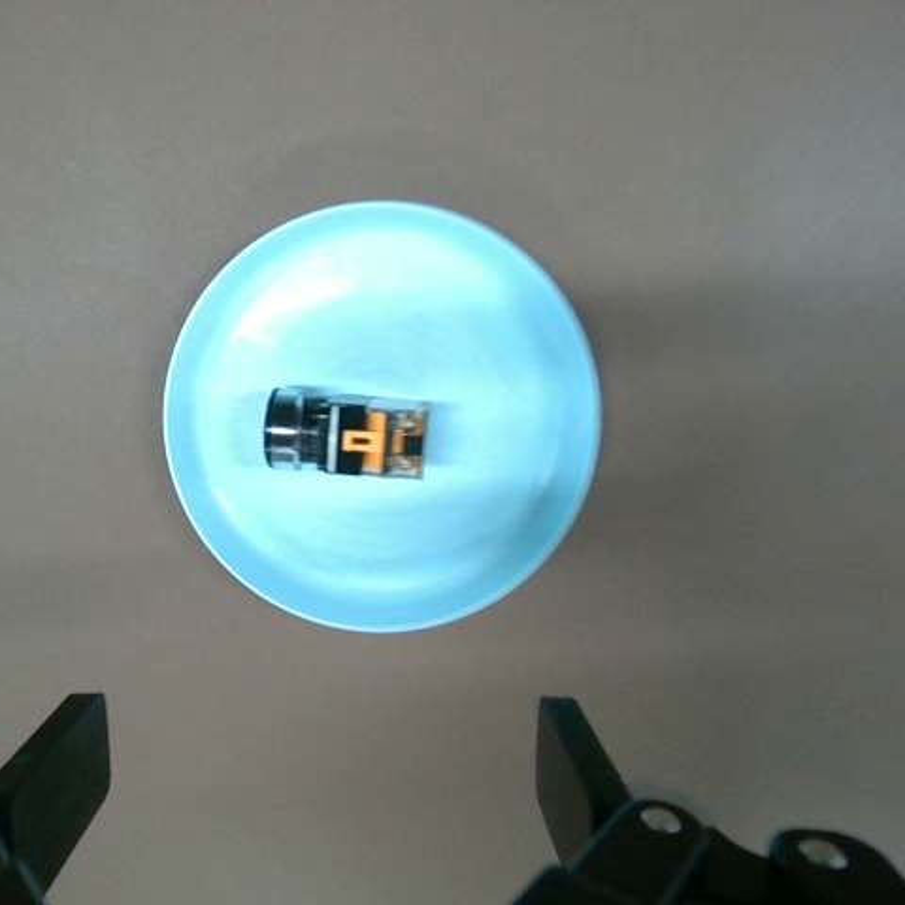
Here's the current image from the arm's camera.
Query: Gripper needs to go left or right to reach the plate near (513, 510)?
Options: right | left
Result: right
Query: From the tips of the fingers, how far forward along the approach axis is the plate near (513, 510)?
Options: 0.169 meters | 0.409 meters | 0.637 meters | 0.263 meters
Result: 0.169 meters
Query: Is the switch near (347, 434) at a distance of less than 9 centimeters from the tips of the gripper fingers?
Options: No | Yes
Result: No
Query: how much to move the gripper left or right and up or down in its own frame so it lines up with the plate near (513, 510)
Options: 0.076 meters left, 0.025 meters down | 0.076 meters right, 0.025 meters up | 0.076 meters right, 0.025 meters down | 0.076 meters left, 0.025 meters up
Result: 0.076 meters right, 0.025 meters up
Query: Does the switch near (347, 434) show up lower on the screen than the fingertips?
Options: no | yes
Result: no
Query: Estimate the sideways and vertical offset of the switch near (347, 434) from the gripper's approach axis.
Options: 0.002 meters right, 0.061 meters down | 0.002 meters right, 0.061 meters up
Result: 0.002 meters right, 0.061 meters up
